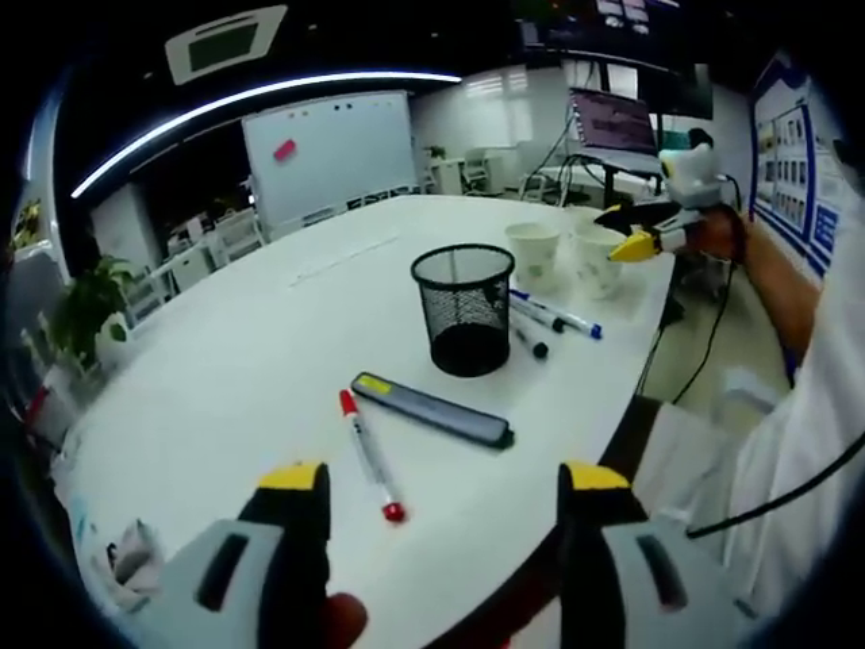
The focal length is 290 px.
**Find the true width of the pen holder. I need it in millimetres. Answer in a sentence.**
To grasp the pen holder, the gripper must open about 70mm.

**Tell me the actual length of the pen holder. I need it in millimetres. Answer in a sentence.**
In the real world, the longest dimension of the pen holder is about 127mm.

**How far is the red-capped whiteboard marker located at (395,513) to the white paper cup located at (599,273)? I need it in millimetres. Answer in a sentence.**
Measured point to point, the red-capped whiteboard marker located at (395,513) and the white paper cup located at (599,273) are 333mm apart.

